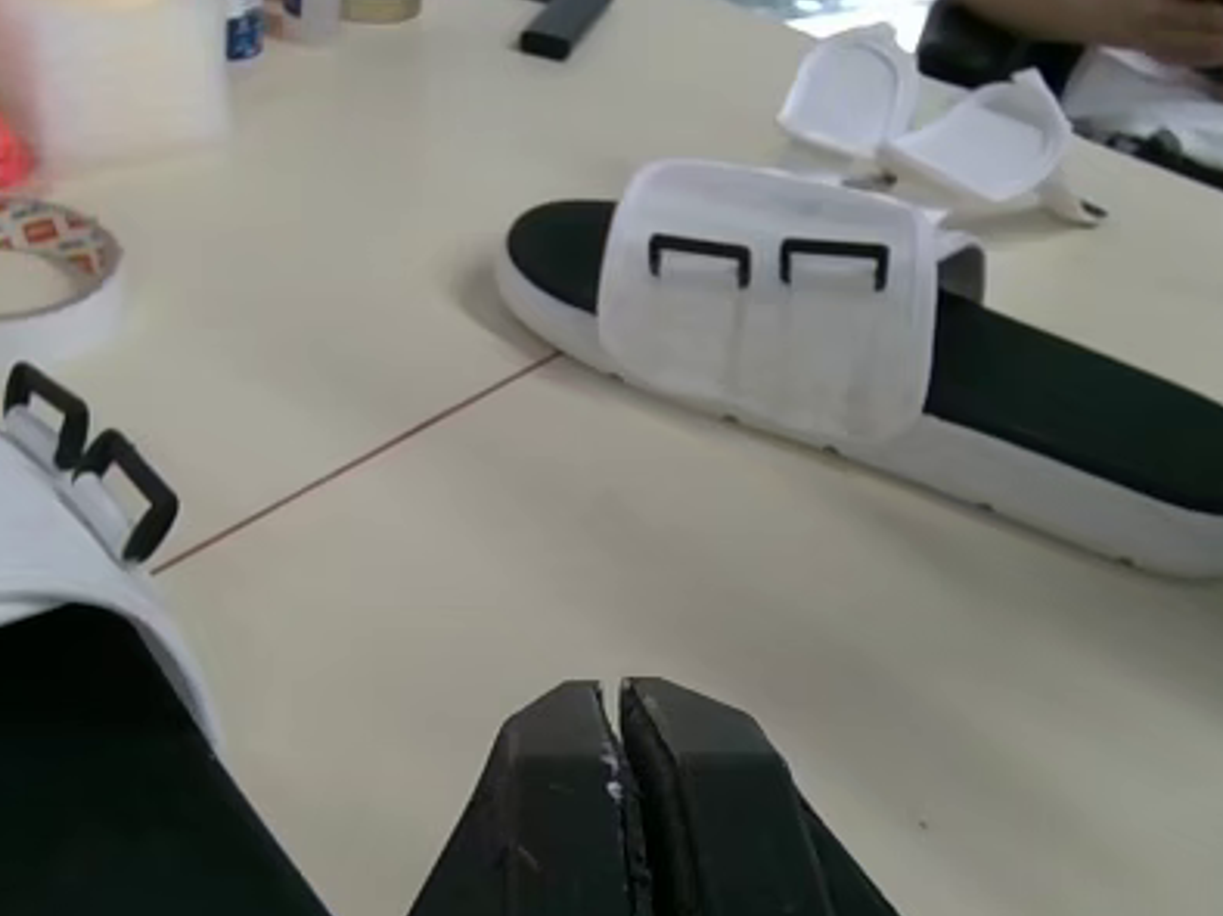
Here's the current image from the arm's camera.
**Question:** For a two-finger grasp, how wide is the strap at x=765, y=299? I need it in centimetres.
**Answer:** 10.1

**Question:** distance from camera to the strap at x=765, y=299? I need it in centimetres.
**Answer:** 36.4

